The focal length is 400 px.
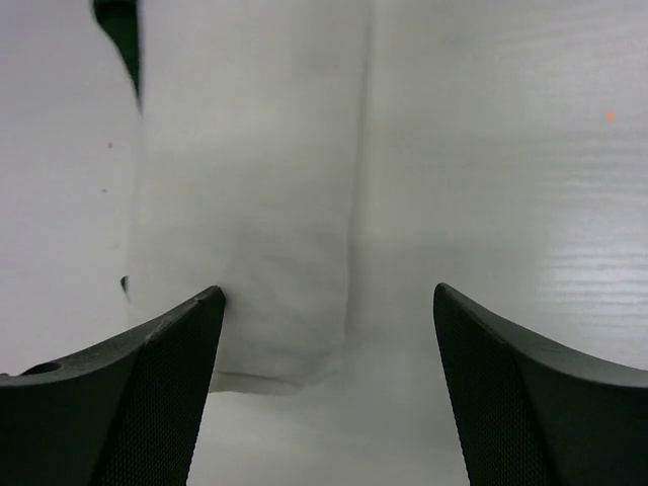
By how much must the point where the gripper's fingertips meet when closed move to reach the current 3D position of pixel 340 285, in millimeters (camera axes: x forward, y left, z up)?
(53, -7, -2)

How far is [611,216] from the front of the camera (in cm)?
15.7

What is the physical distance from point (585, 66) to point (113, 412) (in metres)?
0.191

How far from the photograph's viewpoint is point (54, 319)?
1.003 ft

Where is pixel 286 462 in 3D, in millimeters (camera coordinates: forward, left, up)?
(237, 26, -131)

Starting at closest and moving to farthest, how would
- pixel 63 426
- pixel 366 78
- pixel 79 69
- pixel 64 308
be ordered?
pixel 63 426
pixel 366 78
pixel 79 69
pixel 64 308

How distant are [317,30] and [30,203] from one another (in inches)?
10.06

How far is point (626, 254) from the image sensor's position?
15.7cm

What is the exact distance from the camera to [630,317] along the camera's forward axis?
0.524 ft

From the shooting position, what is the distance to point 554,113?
0.160 metres

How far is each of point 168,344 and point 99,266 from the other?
21.5 centimetres

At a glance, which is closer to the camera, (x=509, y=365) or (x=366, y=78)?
(x=509, y=365)

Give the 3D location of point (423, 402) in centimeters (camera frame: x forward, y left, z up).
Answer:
(19.9, -4.7, -7.9)

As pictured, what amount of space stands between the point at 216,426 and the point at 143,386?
0.631ft

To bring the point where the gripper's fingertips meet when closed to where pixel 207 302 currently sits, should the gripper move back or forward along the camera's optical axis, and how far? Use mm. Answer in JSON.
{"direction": "back", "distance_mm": 21}

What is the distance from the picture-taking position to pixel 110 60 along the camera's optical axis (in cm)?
24.5

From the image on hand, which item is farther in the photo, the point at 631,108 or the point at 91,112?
the point at 91,112

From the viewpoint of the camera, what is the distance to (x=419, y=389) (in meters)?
0.199

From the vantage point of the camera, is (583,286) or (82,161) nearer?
(583,286)

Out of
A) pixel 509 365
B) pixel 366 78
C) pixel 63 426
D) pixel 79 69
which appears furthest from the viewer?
pixel 79 69

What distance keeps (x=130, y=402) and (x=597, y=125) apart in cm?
18.3

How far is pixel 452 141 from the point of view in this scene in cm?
17.6

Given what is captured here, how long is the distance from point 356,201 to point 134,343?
5.08 inches

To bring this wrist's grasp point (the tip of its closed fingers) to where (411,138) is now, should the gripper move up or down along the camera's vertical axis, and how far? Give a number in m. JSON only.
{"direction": "up", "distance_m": 0.068}

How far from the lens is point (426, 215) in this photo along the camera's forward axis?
185 millimetres

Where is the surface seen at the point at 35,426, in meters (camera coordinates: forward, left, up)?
(0.056, 0.042, -0.026)

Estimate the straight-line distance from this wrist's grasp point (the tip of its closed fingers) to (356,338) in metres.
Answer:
0.068
